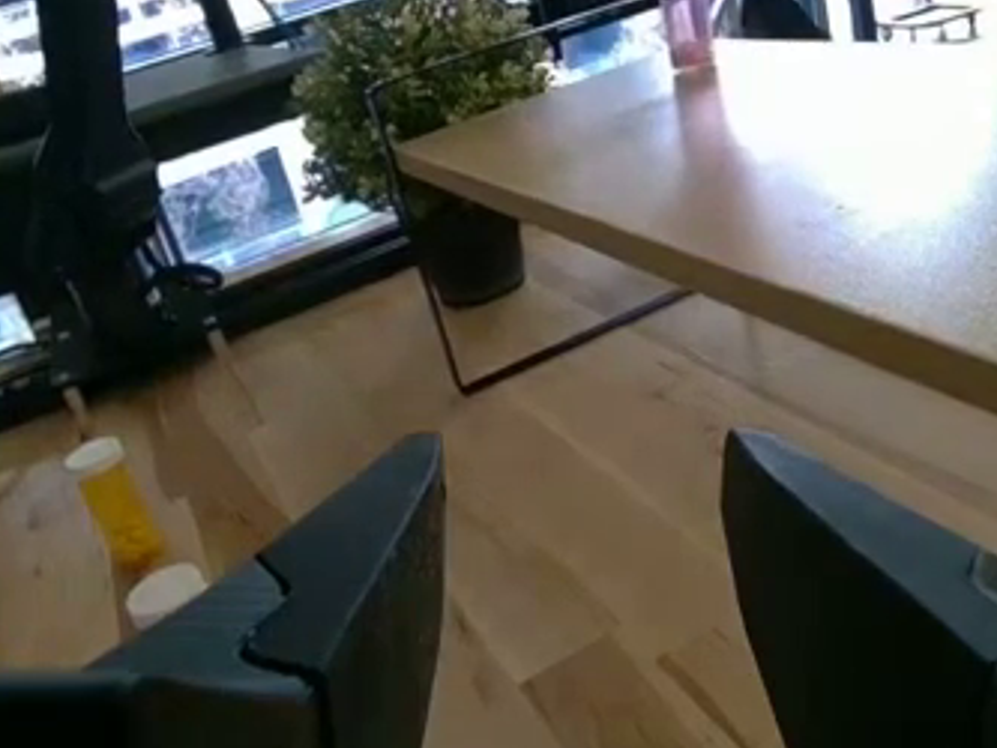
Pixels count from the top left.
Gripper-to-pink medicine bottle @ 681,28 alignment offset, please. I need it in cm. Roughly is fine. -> right by 8; up by 1
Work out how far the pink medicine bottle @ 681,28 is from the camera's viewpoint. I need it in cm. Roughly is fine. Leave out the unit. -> 49
